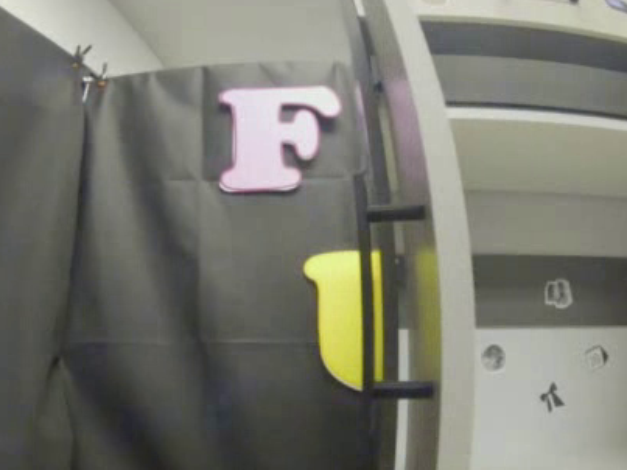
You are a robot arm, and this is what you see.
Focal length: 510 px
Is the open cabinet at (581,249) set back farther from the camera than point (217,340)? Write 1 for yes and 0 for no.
0
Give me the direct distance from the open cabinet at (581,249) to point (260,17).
Approx. 2.658 m.
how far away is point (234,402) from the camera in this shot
Approx. 0.863 m.
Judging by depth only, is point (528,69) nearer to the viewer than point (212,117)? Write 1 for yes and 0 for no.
1
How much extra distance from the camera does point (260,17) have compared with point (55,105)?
Approx. 1.724 m.
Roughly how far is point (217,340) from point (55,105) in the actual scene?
Approx. 0.776 m.
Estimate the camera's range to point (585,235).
Approx. 0.761 m.
